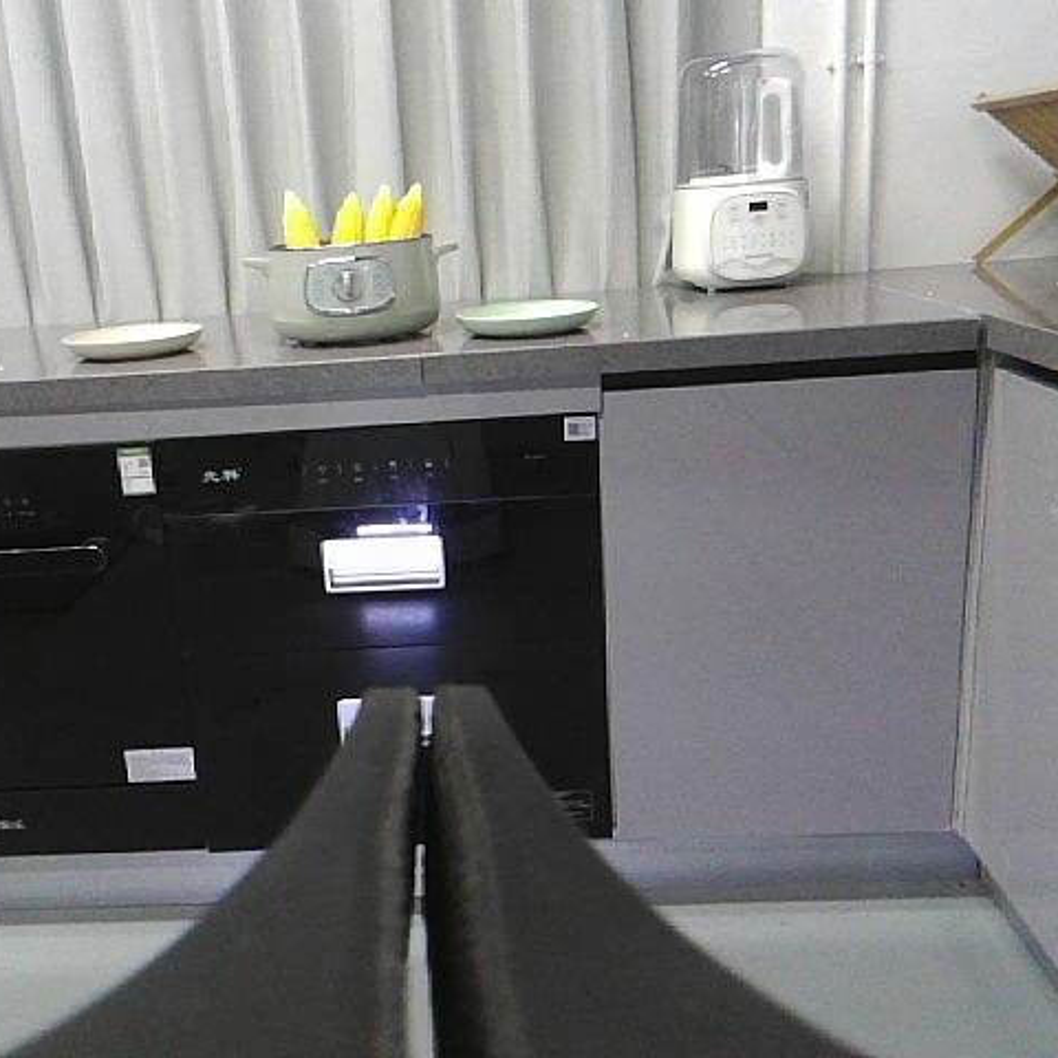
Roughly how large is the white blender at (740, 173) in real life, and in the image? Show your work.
Physical size ≈ 36.7 cm
Endpoints: (740, 54), (740, 285)
Size in the image = 285 - 54 = 231 px
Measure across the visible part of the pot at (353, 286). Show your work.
Physical size ≈ 12.3 cm
Endpoints: (350, 246), (358, 340)
Size in the image = √((358 - 350)² + (340 - 246)²) = 94 px
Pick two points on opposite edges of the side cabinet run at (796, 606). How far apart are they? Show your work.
Physical size ≈ 45.5 cm
Endpoints: (607, 613), (961, 600)
Size in the image = √((961 - 607)² + (613 - 600)²) = 354 px
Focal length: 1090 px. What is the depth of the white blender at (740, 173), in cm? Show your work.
Depth = focal length · physical size / size in the image = 1090 · 36.7 / 231 = 173.2 cm
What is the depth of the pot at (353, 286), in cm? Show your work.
Depth = focal length · physical size / size in the image = 1090 · 12.3 / 94 = 142.6 cm
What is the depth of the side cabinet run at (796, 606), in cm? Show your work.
Depth = focal length · physical size / size in the image = 1090 · 45.5 / 354 = 140.1 cm
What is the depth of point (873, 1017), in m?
1.348
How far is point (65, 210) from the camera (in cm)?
198.4
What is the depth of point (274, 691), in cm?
153.4
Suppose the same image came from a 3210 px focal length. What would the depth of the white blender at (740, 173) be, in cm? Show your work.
Depth = focal length · physical size / size in the image = 3210 · 36.7 / 231 = 510.0 cm
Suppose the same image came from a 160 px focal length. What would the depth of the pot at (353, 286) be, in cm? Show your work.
Depth = focal length · physical size / size in the image = 160 · 12.3 / 94 = 20.9 cm
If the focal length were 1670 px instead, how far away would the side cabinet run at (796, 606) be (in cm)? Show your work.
Depth = focal length · physical size / size in the image = 1670 · 45.5 / 354 = 214.6 cm
